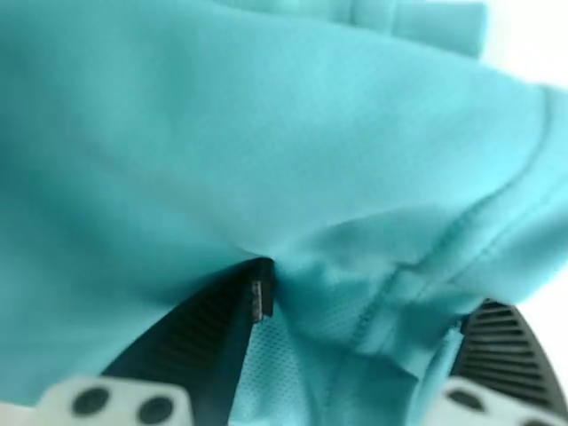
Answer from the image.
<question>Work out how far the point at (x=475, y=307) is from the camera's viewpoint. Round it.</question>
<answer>approx. 4 in</answer>
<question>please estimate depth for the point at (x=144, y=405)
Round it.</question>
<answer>approx. 3 in</answer>
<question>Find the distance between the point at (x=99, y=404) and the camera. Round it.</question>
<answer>approx. 3 in</answer>
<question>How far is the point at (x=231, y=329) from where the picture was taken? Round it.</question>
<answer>approx. 4 in</answer>
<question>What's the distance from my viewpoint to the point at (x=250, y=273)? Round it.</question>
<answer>approx. 5 in</answer>
